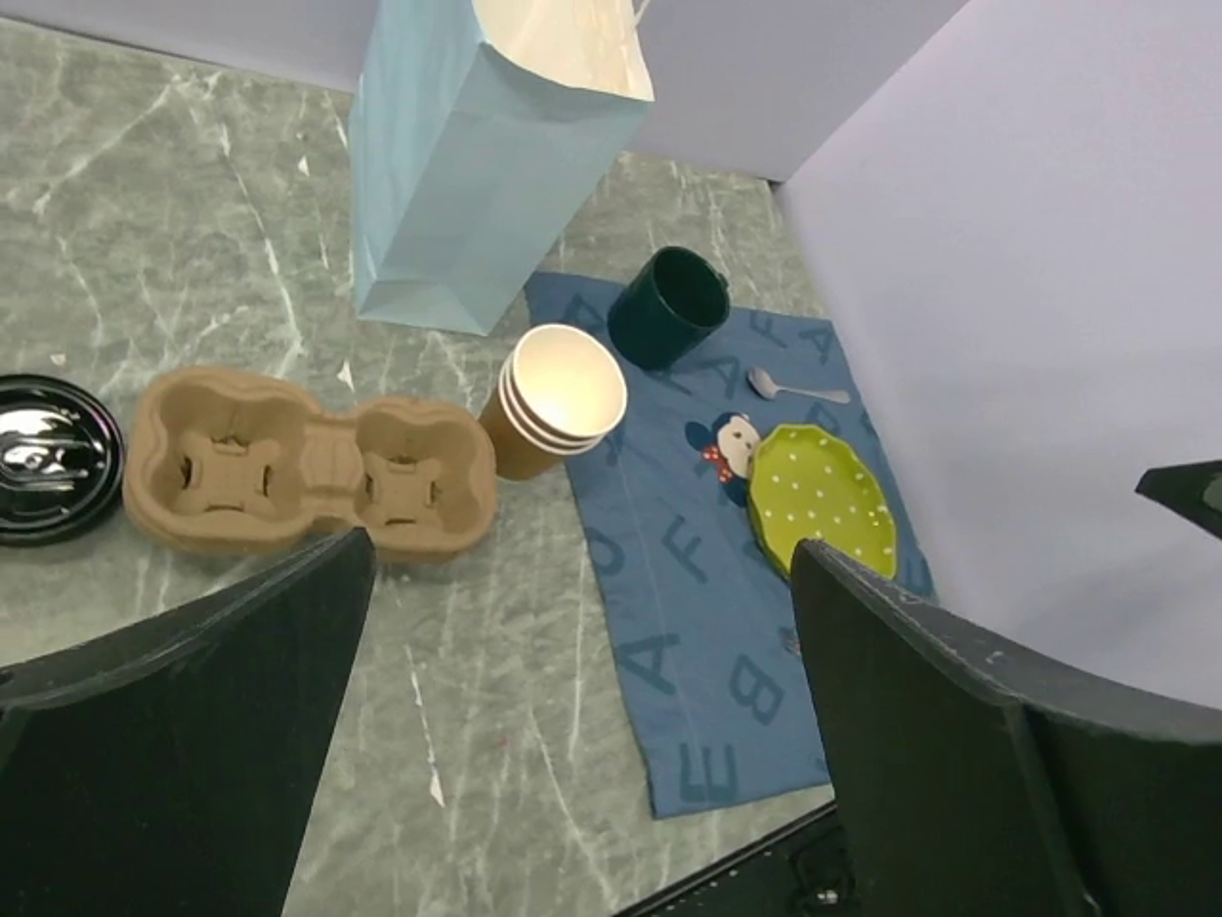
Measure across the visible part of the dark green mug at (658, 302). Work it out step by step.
Physical span ≈ 8.0 cm
Edges: (634, 281), (701, 341)
Apparent span = sqrt((701 - 634)^2 + (341 - 281)^2) = 90 px
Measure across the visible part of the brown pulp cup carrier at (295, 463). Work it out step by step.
Physical span ≈ 21.3 cm
Edges: (129, 455), (493, 473)
Apparent span = sqrt((493 - 129)^2 + (473 - 455)^2) = 364 px
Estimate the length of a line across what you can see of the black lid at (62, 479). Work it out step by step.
Physical span ≈ 9.0 cm
Edges: (62, 381), (62, 539)
Apparent span = 539 - 381 = 158 px
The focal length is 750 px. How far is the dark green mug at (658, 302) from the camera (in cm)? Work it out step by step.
Distance = focal length * physical span / apparent span = 750 * 8.0 / 90 = 66.7 cm
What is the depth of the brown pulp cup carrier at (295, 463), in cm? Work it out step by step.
Distance = focal length * physical span / apparent span = 750 * 21.3 / 364 = 43.9 cm
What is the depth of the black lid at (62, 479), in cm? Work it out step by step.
Distance = focal length * physical span / apparent span = 750 * 9.0 / 158 = 42.7 cm
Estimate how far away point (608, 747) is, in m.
0.551
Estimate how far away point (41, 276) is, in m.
0.479
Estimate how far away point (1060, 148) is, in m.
0.732
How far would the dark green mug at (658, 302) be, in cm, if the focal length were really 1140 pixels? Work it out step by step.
Distance = focal length * physical span / apparent span = 1140 * 8.0 / 90 = 101.3 cm
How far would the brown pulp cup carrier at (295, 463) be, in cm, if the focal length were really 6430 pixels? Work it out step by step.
Distance = focal length * physical span / apparent span = 6430 * 21.3 / 364 = 376.3 cm
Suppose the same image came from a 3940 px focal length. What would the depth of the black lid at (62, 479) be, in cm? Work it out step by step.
Distance = focal length * physical span / apparent span = 3940 * 9.0 / 158 = 224.4 cm
